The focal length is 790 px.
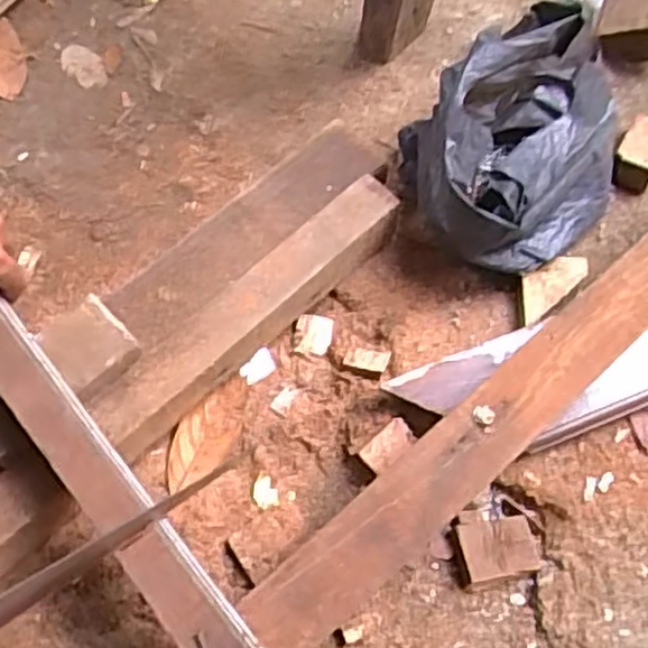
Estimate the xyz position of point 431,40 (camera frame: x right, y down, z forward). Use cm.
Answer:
(10.0, -26.4, 73.8)

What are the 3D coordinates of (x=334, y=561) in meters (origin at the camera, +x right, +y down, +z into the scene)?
(0.007, 0.153, 0.512)

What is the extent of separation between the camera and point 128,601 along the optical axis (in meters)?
0.56

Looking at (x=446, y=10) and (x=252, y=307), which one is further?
(x=446, y=10)

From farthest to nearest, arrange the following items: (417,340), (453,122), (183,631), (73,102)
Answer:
(73,102), (417,340), (453,122), (183,631)

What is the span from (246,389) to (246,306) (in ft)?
0.29

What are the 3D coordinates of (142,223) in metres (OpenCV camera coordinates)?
(-0.153, -0.085, 0.665)

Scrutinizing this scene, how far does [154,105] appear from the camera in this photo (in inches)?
27.47

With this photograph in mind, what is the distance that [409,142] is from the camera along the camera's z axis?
2.184 ft

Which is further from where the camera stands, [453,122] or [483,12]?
[483,12]

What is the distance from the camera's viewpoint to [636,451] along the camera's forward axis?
604mm

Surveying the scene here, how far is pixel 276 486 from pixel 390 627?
0.13 meters

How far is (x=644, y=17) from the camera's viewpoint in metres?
0.70

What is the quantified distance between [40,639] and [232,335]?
0.805 feet

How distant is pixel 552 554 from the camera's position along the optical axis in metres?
0.58

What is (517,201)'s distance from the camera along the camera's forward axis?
61.9 centimetres

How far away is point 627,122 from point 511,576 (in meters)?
0.41

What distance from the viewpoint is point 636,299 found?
575mm

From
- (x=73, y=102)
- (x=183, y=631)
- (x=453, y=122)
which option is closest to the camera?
(x=183, y=631)

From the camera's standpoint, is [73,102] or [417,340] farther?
[73,102]

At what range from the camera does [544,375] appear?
1.830ft

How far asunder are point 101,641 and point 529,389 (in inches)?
13.60

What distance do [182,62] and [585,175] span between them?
367 mm
